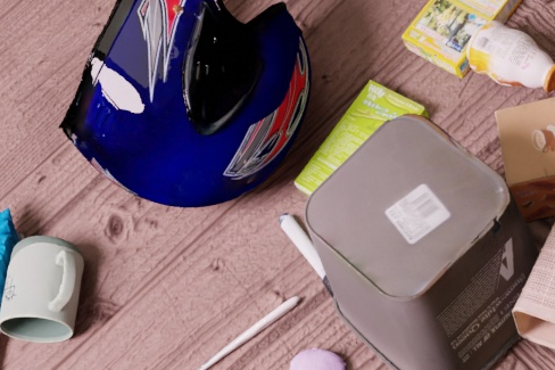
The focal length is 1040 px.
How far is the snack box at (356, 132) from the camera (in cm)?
121.0
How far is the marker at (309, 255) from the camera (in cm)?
117.9
